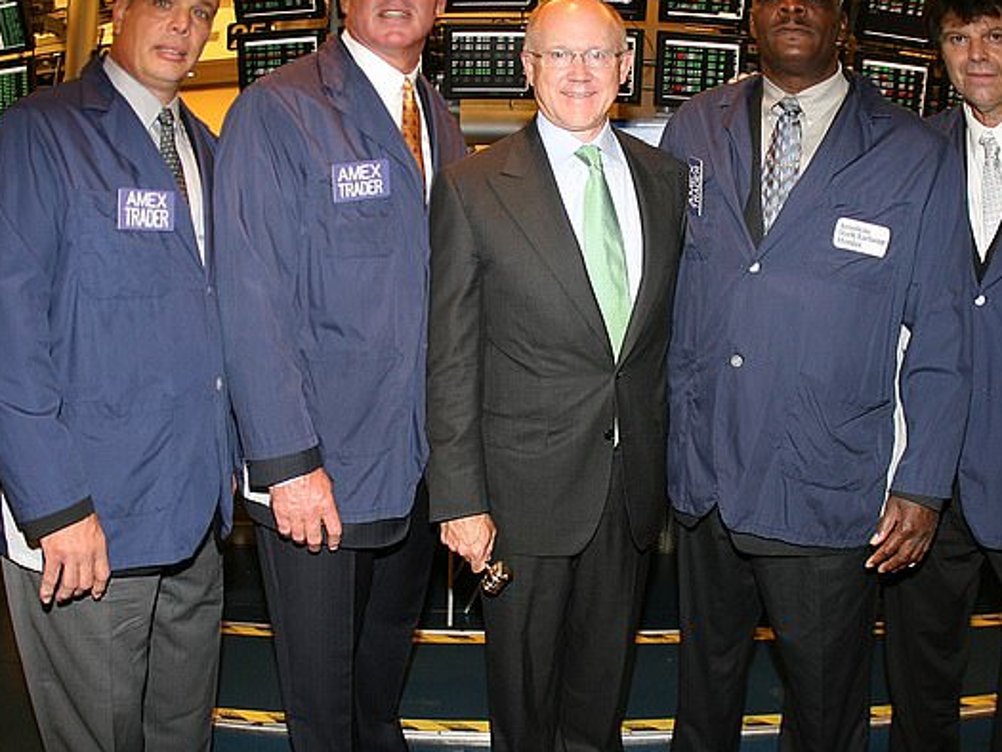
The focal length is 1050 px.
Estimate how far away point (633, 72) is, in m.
5.465
